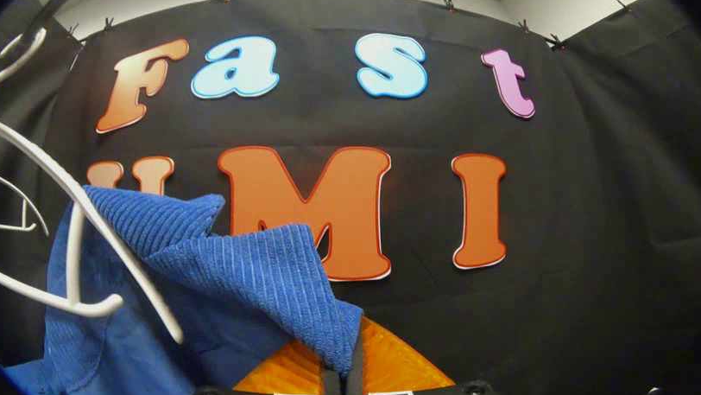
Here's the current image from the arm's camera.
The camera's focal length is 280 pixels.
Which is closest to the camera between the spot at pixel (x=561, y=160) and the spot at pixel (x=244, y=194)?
spot at pixel (x=244, y=194)
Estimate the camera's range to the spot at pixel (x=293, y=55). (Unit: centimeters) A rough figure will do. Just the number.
63
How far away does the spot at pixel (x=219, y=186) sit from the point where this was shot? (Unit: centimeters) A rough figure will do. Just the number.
53
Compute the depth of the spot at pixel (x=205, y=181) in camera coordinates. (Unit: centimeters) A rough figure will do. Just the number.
53
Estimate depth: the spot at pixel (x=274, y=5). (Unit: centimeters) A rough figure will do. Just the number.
67
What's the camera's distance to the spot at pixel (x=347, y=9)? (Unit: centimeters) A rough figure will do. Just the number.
69
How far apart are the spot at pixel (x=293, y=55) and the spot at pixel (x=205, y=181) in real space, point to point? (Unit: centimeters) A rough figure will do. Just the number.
43
